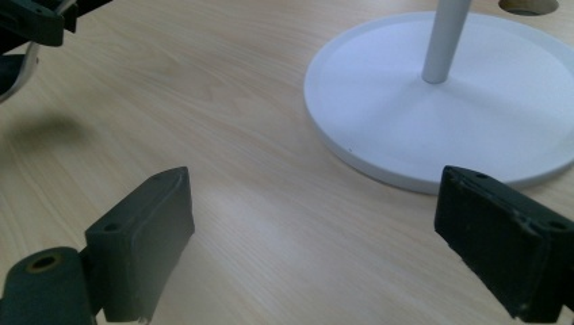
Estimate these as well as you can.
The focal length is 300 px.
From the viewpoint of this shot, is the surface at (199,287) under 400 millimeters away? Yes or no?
yes
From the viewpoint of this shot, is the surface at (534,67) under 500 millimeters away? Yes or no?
yes
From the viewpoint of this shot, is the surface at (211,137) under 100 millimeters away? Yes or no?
no
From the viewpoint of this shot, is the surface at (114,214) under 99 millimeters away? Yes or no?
yes
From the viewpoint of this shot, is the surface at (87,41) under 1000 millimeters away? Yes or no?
yes
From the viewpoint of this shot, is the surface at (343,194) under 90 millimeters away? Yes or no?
no
